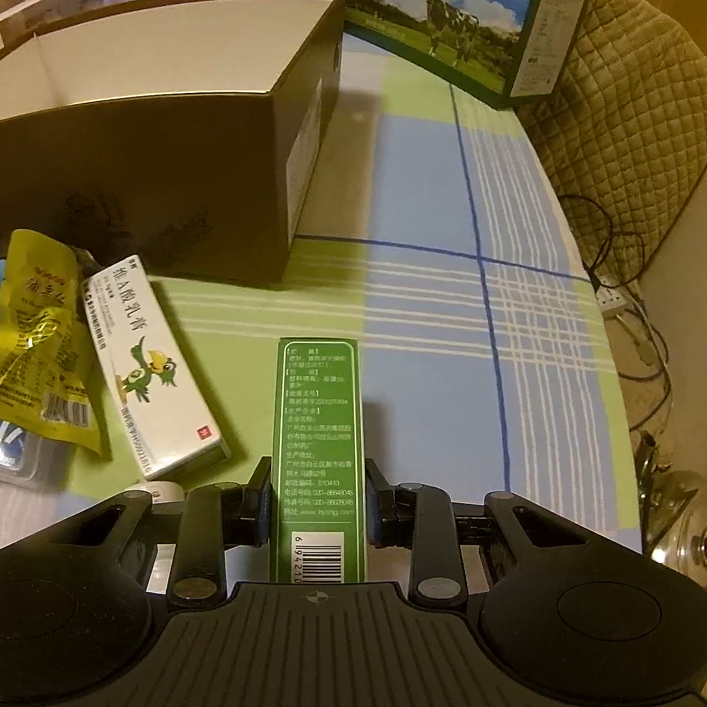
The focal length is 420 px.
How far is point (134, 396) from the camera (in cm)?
17.6
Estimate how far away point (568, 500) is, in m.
0.18
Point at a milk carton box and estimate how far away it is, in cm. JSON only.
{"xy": [456, 33], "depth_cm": 31.7}
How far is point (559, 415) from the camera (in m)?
0.20
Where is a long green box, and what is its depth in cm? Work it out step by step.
Location: (320, 451)
Edges: (271, 460), (364, 460)
Span in the image = 364 - 271 = 93 px
True span ≈ 2.8 cm
Depth = focal length × true span / span in the image = 420 × 2.8 / 93 = 12.6 cm
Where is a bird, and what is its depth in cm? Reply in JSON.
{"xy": [150, 367], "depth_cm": 18.3}
